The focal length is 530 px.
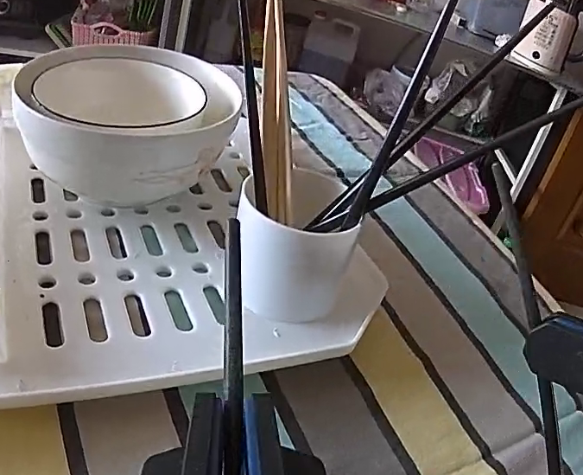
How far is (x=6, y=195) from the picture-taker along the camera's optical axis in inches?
12.65

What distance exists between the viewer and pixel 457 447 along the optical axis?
26.4cm

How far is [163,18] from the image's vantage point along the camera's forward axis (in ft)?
4.05

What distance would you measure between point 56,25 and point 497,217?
4.546ft

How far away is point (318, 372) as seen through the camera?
28.3cm

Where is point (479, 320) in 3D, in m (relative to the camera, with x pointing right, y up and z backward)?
(0.135, -0.057, -0.359)

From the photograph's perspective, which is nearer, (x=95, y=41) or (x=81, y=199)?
(x=81, y=199)

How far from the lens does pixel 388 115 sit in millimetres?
1606

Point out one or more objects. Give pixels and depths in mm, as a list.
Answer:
- black chopstick [231, 305]: 152 mm
- white cup [299, 271]: 270 mm
- white drying rack [70, 324]: 252 mm

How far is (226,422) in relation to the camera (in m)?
0.11

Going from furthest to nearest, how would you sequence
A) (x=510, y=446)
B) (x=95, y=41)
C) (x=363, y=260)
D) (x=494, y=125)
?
(x=494, y=125) > (x=95, y=41) > (x=363, y=260) > (x=510, y=446)

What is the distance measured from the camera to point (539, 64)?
122.6 centimetres

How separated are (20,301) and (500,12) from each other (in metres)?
1.51

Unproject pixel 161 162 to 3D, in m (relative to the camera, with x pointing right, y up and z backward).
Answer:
(-0.074, 0.044, -0.297)

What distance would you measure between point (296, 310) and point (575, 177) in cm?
150.3

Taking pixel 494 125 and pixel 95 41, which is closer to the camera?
pixel 95 41

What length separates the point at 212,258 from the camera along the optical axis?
0.32m

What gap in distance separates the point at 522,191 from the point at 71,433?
1570mm
